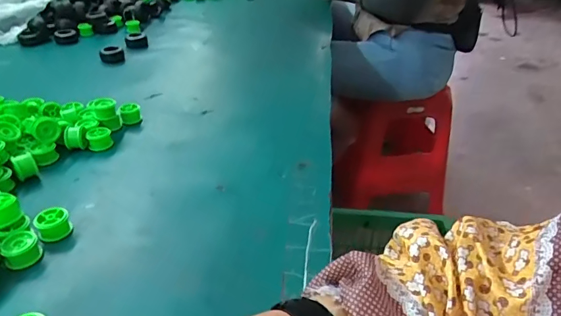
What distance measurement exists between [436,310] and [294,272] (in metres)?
0.188

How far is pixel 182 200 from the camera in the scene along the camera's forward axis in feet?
1.714

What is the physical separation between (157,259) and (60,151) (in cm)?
27.5

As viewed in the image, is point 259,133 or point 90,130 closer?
point 90,130

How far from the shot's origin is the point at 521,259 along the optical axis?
0.837ft

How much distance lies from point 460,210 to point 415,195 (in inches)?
9.50

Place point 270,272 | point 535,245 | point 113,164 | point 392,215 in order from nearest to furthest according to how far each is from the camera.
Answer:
point 535,245
point 270,272
point 113,164
point 392,215

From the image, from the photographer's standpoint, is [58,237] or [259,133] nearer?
[58,237]

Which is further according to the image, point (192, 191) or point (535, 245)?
point (192, 191)

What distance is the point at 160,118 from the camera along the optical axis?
2.351 feet

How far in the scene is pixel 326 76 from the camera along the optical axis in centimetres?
88.9

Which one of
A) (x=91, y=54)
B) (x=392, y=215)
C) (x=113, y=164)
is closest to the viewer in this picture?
(x=113, y=164)

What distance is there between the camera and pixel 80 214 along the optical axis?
0.504 metres

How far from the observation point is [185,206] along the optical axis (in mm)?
512

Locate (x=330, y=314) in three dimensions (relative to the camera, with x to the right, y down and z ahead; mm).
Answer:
(29, 91, 253)

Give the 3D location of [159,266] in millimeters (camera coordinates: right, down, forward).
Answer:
(-122, 110, 441)

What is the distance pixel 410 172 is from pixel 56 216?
136.4 centimetres

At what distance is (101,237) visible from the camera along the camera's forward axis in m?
0.476

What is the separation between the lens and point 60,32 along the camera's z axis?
3.416ft

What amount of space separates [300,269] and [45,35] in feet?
3.013

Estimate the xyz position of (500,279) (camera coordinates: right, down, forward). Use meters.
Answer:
(0.125, 0.069, 0.246)

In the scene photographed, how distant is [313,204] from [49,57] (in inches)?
33.78

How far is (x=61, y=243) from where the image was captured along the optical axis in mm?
467
